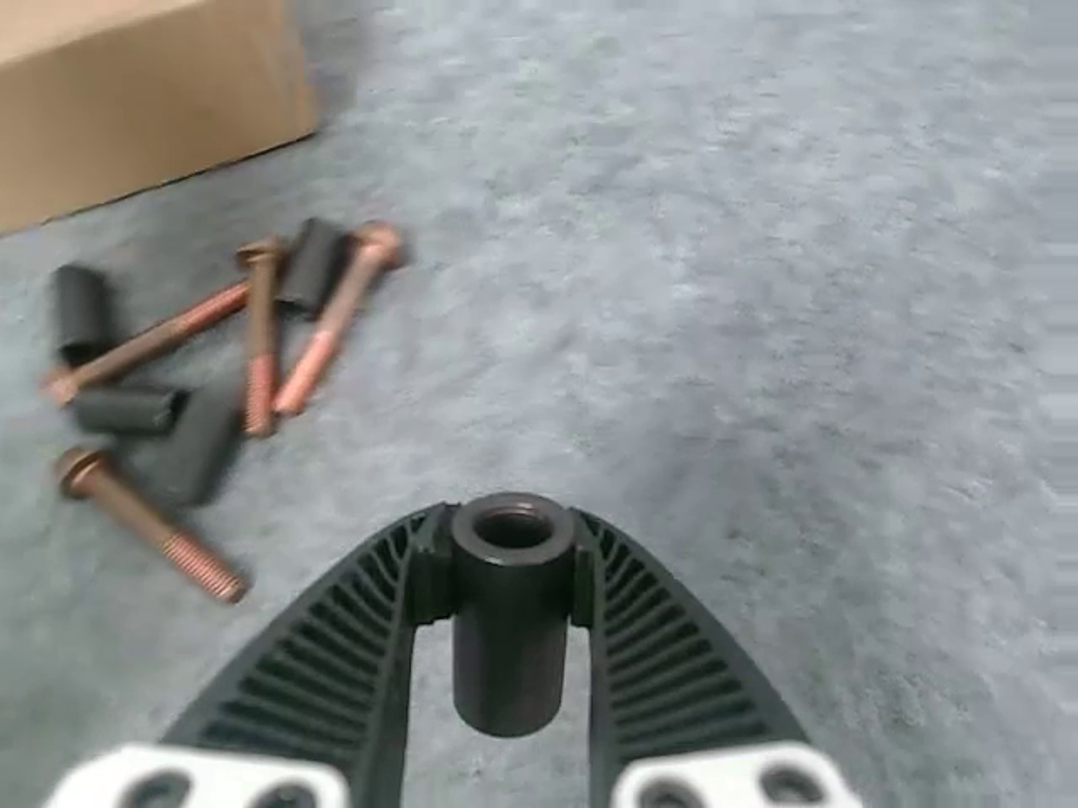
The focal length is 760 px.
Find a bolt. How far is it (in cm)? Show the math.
Pixel: (85, 472)
Edges: (61, 457), (247, 585)
Size in the image = √((247 - 61)² + (585 - 457)²) = 226 px
Actual size ≈ 7.4 cm
Distance from the camera = focal length · actual size / size in the image = 760 · 7.4 / 226 = 24.9 cm
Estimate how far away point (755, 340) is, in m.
0.256
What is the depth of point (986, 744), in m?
0.203
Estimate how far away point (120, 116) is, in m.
0.269
